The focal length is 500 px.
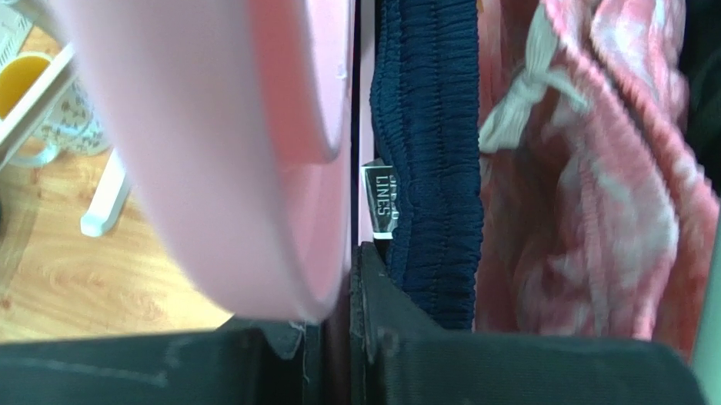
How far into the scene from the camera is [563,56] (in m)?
0.198

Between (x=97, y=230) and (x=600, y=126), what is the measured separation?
571 millimetres

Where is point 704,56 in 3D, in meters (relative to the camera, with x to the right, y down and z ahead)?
(0.152, -0.065, 0.221)

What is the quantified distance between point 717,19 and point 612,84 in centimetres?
7.2

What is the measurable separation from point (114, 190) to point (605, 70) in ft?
1.856

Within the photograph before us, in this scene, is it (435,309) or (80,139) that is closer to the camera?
(435,309)

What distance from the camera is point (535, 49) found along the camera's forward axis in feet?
0.685

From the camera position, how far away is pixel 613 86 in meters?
0.194

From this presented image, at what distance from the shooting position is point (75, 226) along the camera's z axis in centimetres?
61.5

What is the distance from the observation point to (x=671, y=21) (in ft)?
0.715

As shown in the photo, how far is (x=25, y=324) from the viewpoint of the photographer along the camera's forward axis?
1.967 ft

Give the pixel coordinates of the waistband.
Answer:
[426, 90]

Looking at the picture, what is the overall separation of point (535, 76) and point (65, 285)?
0.609m

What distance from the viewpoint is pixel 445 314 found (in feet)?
0.491

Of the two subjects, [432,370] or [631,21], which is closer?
[432,370]

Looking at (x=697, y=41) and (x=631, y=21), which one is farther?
(x=697, y=41)

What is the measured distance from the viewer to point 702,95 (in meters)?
0.219

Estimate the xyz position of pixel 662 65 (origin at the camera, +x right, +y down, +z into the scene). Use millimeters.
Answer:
(126, -57, 209)
